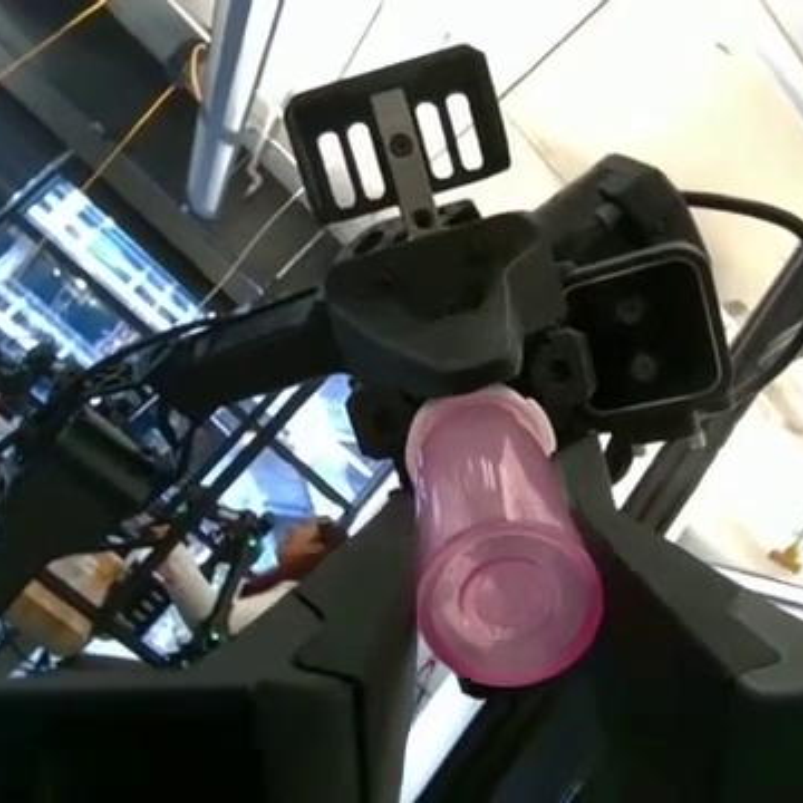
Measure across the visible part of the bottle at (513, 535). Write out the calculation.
Real size ≈ 2.0 cm
Endpoints: (419, 555), (572, 523)
Apparent size = √((572 - 419)² + (555 - 523)²) = 156 px
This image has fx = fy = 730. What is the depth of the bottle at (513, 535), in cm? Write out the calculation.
Depth = focal length × real size / apparent size = 730 × 2.0 / 156 = 9.4 cm
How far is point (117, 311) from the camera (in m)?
4.05
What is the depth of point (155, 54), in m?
4.30
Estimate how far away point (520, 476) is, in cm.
10.0
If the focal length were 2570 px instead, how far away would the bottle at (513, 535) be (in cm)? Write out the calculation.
Depth = focal length × real size / apparent size = 2570 × 2.0 / 156 = 32.9 cm
